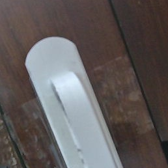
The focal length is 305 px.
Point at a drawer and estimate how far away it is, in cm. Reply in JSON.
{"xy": [158, 32], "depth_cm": 18.0}
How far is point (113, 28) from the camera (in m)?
0.176
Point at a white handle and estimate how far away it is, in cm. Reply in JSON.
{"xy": [86, 150], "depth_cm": 14.2}
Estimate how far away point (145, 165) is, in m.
0.184
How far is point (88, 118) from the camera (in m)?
0.141
